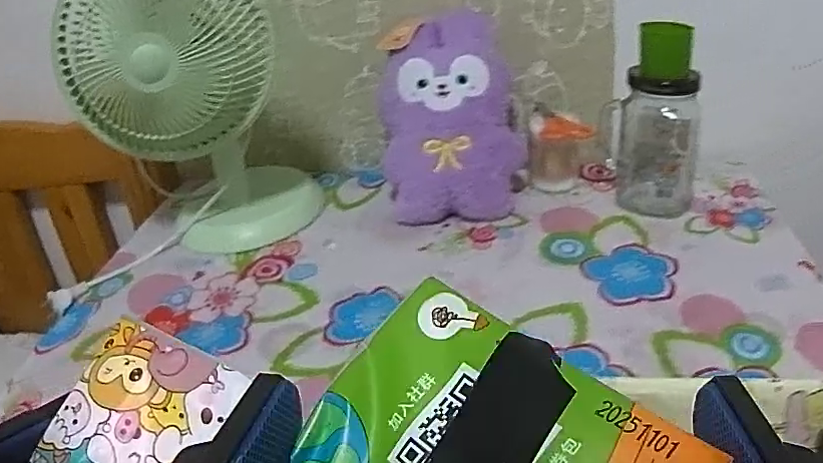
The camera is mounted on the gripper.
**Would a 70 millimeters slot accommodate the purple plush toy seen at (454, 156) widthwise?**
No

**How far from the camera would you say the green fan seen at (159, 30) is? Give it in mm.**
Approx. 433 millimeters

